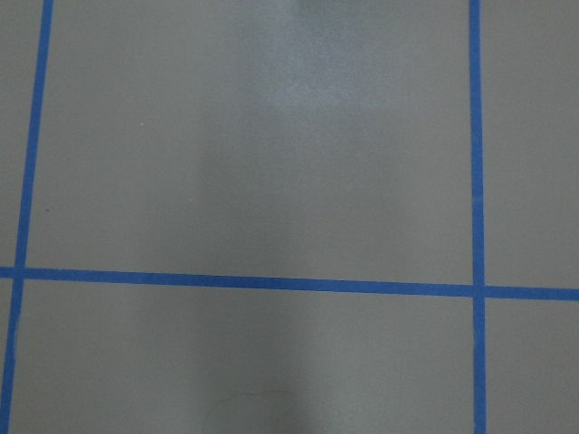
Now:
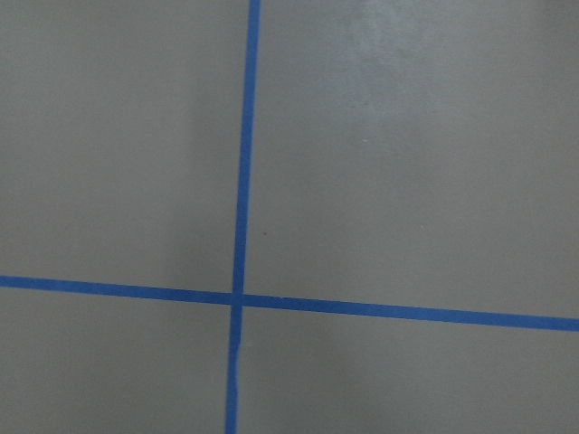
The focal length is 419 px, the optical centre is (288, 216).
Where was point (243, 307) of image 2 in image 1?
[25, 280]
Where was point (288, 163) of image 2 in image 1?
[70, 146]
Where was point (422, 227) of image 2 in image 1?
[187, 201]
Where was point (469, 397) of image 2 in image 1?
[228, 355]
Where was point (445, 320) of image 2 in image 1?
[207, 285]
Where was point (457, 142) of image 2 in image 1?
[219, 125]
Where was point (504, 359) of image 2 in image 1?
[259, 318]
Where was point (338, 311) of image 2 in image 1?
[112, 280]
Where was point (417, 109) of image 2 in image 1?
[185, 97]
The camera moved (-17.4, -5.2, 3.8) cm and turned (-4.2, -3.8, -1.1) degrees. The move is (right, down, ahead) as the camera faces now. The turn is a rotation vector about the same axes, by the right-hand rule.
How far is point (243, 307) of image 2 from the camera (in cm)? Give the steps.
Match in image 1: (25, 280)
Lens distortion: small
With the camera's turn undone = (25, 280) rotated by (4.2, 3.8, 1.1) degrees = (63, 242)
Shift in x = 63 - 243 = -180 px
Pixels from centre = 63 - 288 = -225 px
Depth = (focal length × move right - pixels from centre × move ahead) / shift = (419 × (-17.4) - (-225) × 3.8) / (-180) = (-7290.6 - (-855)) / (-180) = -6435.6 / (-180) = 35.8 cm
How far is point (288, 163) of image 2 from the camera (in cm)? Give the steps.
Match in image 1: (70, 146)
Lens distortion: small
With the camera's turn undone = (70, 146) rotated by (4.2, 3.8, 1.1) degrees = (103, 113)
Shift in x = 103 - 288 = -185 px
Pixels from centre = 103 - 288 = -185 px
Depth = (focal length × move right - pixels from centre × move ahead) / shift = (419 × (-17.4) - (-185) × 3.8) / (-185) = (-7290.6 - (-703)) / (-185) = -6587.6 / (-185) = 35.6 cm
